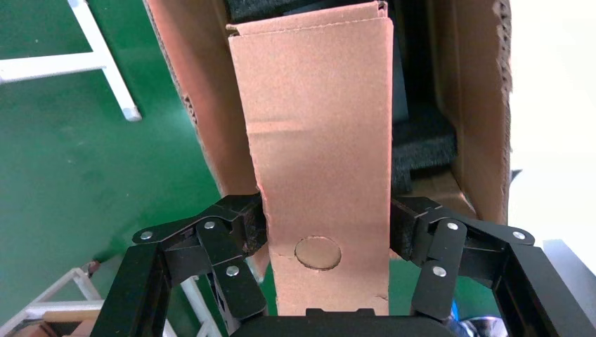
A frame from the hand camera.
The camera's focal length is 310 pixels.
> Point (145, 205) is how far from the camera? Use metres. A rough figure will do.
1.22 metres, roughly.
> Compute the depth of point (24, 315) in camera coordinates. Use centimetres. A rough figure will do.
118 centimetres or so.
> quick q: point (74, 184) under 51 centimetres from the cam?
No
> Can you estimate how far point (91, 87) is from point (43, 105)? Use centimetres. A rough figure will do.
23 centimetres or so.
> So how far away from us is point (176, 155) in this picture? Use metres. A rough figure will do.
Roughly 1.07 metres.
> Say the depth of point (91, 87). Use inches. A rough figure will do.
39 inches, roughly.
